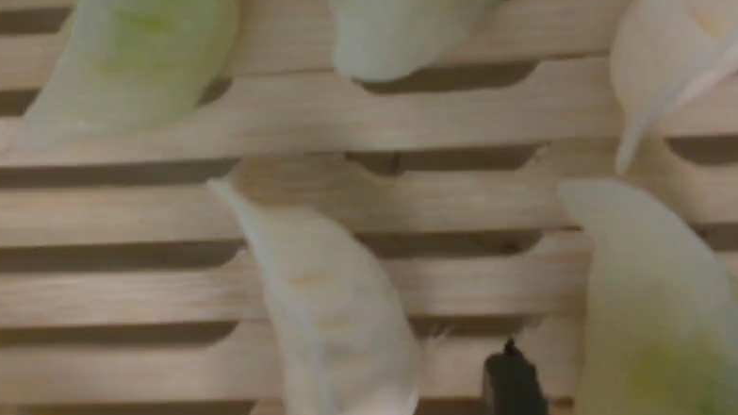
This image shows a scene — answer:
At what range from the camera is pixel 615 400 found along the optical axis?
126mm

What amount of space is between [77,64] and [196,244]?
35 millimetres

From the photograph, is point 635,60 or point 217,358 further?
point 217,358

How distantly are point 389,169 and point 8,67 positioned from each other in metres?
0.064

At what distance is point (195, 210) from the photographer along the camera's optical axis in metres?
0.137

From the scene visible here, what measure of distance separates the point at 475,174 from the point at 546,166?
0.42 inches

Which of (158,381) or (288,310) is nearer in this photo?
(288,310)

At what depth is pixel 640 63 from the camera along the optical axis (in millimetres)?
119

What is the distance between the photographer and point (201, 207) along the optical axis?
0.137 metres

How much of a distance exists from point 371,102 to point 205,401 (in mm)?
57

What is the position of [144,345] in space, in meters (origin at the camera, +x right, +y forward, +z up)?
(-0.038, 0.143, -0.023)

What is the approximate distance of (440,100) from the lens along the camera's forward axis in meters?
0.133

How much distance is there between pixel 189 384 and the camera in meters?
0.142

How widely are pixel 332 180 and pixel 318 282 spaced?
0.063ft

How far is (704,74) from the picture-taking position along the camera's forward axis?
0.120 metres

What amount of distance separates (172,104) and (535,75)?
0.056 meters

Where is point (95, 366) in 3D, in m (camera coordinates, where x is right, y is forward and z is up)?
(-0.047, 0.144, -0.027)

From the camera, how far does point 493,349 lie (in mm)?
134

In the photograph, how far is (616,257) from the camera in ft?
0.422

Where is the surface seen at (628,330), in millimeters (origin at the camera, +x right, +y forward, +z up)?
(37, 126, -18)
